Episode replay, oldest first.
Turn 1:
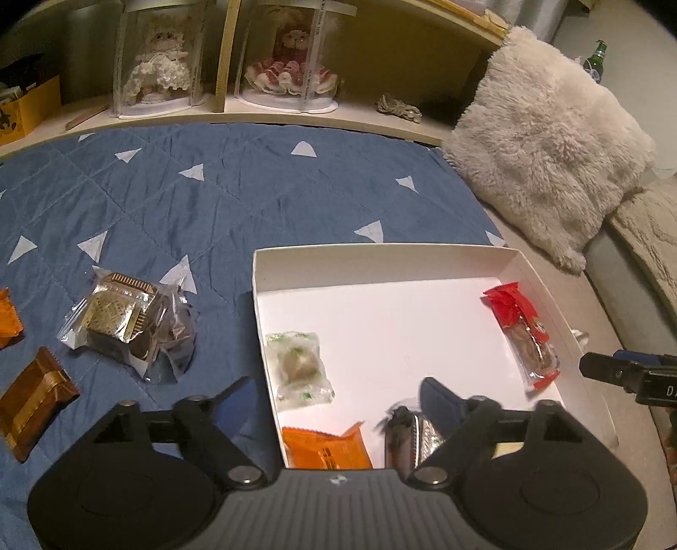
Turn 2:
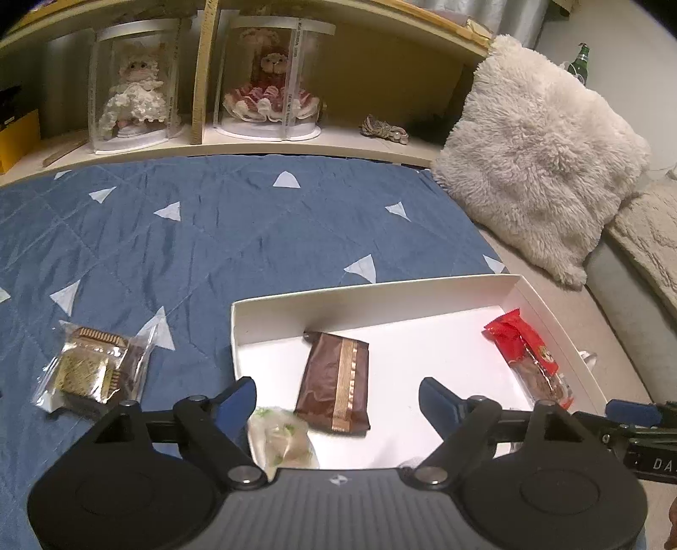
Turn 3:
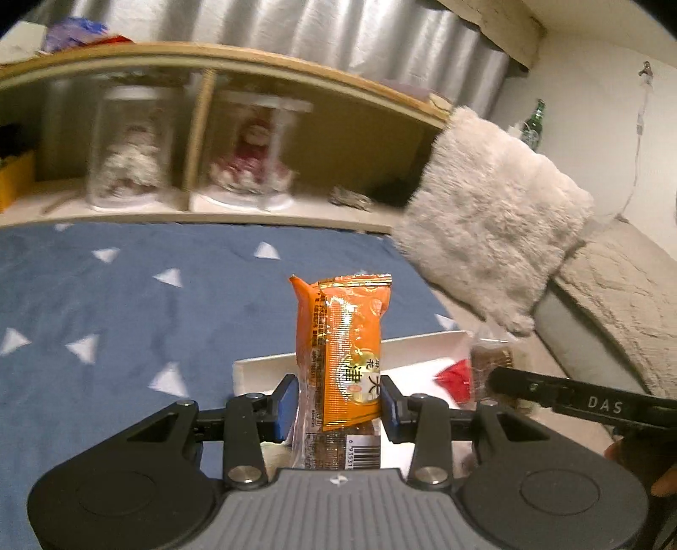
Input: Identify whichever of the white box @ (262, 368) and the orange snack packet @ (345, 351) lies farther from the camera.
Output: The white box is further.
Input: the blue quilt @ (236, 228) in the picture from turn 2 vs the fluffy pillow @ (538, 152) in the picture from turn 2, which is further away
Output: The more distant is the fluffy pillow.
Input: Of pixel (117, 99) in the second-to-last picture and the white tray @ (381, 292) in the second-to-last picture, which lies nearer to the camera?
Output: The white tray @ (381, 292) in the second-to-last picture.
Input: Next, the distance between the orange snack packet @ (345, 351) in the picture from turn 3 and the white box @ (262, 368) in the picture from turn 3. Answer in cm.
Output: My estimate is 17.2 centimeters.
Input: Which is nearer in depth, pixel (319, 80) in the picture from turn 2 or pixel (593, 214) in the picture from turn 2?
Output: Looks like pixel (593, 214) in the picture from turn 2.
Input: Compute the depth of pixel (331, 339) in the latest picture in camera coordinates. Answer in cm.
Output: 14.2 centimeters, roughly.
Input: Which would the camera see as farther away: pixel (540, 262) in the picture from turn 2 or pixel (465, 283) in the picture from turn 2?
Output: The farther one is pixel (540, 262) in the picture from turn 2.
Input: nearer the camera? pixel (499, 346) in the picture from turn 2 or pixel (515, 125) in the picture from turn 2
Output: That would be pixel (499, 346) in the picture from turn 2.
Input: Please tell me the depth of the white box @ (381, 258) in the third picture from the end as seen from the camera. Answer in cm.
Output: Roughly 29.1 centimeters.
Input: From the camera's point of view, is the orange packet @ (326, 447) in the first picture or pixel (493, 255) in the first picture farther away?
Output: Pixel (493, 255) in the first picture, by depth.
